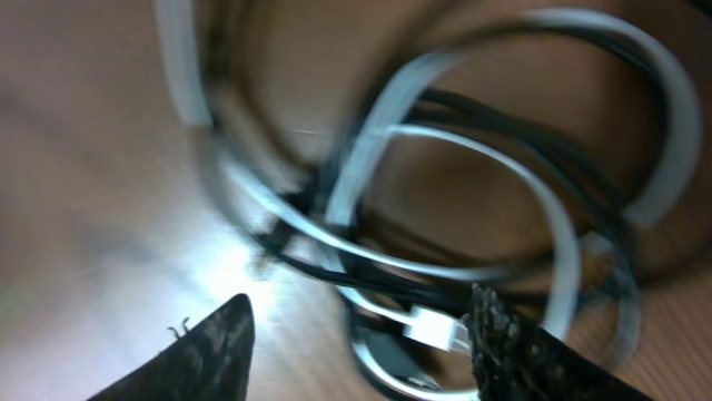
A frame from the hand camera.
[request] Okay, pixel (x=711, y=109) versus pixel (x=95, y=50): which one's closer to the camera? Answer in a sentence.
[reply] Pixel (x=711, y=109) is closer.
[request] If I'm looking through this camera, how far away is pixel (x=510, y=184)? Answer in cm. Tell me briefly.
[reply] Approximately 13.6 cm.
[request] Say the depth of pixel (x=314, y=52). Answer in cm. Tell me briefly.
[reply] Roughly 13.5 cm from the viewpoint.
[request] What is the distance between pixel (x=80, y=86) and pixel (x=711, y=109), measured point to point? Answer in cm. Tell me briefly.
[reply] About 23.9 cm.
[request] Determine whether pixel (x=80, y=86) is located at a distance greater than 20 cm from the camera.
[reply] no
